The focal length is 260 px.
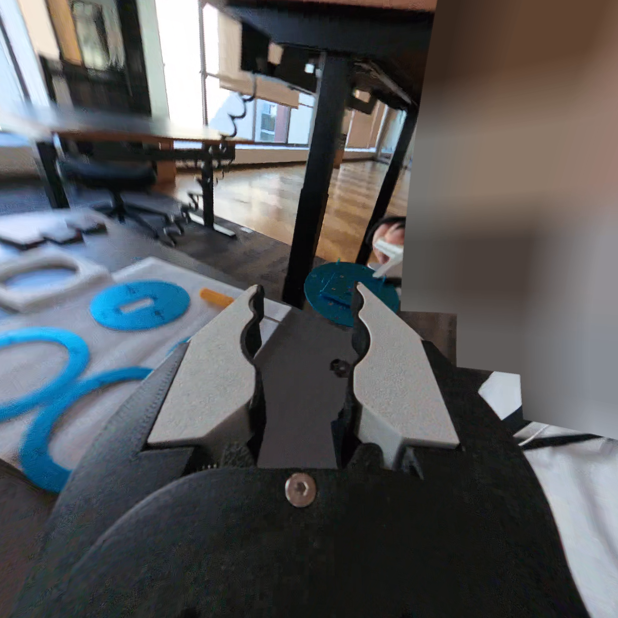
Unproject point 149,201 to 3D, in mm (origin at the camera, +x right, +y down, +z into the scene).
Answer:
(-1596, -1083, 2599)

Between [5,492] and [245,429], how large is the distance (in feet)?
0.83

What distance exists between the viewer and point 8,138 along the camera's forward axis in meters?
2.30

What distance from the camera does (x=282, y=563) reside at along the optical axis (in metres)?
0.04

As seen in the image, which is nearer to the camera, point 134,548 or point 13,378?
point 134,548

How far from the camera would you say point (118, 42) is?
2.43m

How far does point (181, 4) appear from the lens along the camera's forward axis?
3147 mm

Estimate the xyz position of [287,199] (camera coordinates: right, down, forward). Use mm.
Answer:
(-299, -1549, 3674)

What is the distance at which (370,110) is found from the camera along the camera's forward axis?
1.35 meters

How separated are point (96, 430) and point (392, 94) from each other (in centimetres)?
181.1

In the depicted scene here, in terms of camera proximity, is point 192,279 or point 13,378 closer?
point 13,378

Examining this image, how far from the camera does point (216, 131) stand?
1.90 m

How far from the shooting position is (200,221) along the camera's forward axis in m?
2.38

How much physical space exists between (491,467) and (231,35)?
5472 mm

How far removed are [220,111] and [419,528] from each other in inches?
213.44

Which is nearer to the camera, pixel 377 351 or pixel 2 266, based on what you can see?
pixel 377 351

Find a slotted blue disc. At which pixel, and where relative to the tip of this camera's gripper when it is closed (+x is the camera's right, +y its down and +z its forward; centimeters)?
[140,306], offset (-24.0, 1.0, 21.8)

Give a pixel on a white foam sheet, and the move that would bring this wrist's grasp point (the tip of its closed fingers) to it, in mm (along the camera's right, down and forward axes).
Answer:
[100,334], offset (-254, 46, 164)

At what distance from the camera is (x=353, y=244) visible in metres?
2.73
